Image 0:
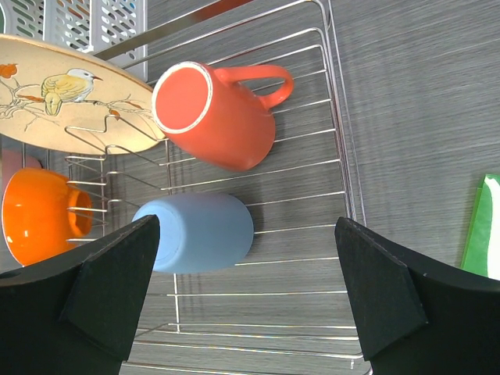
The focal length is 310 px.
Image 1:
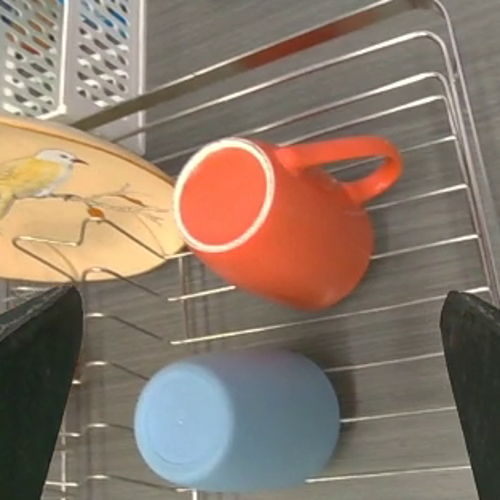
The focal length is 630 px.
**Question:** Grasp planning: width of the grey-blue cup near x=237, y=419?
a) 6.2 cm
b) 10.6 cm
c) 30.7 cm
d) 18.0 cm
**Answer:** a)

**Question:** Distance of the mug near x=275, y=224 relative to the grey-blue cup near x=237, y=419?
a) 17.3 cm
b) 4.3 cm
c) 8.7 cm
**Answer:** c)

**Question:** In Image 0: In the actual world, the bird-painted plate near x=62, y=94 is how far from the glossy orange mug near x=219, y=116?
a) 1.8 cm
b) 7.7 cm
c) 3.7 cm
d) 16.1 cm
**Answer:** d)

